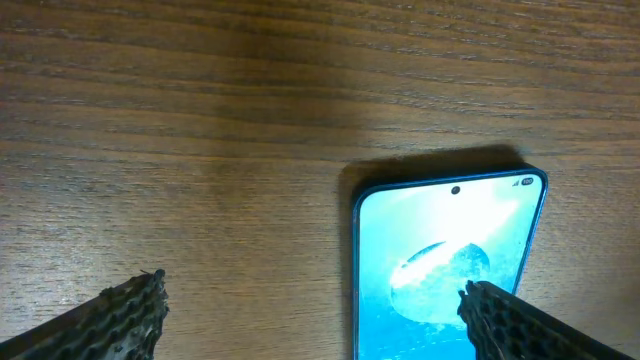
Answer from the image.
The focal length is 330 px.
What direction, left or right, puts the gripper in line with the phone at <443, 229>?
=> Relative to the end effector, the phone at <443, 229> falls on the right.
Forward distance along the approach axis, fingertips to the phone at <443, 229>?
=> Measured along the approach axis, the fingertips are short of the phone at <443, 229> by 0.033 m.
